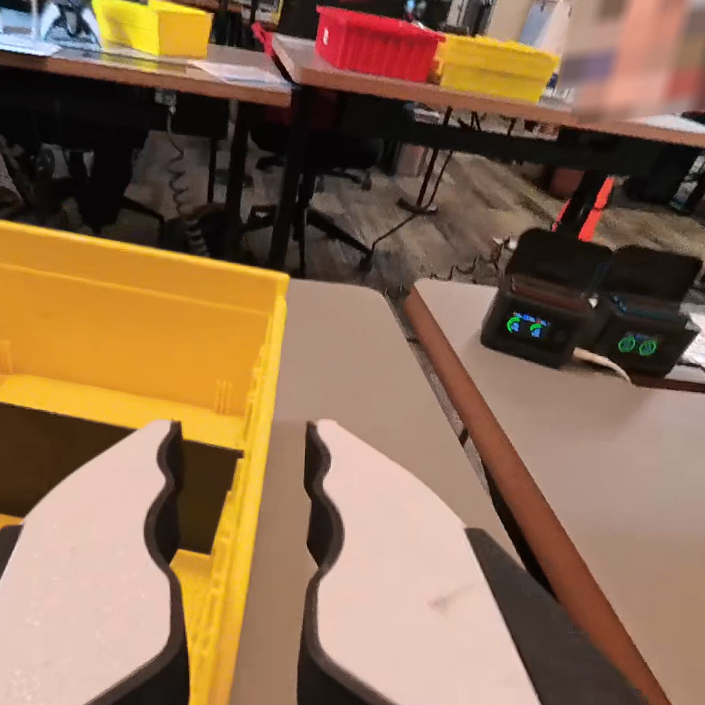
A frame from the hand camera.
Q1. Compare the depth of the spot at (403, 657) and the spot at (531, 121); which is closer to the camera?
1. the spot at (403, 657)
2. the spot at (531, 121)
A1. 1

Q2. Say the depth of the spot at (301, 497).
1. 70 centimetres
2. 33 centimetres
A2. 2

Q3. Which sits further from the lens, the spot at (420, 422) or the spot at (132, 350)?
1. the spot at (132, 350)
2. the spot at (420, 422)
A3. 2

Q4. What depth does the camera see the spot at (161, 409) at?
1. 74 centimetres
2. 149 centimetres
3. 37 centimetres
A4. 3

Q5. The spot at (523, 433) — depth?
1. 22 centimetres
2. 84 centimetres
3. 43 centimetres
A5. 3

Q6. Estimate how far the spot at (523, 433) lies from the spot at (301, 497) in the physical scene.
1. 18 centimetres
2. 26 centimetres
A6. 1

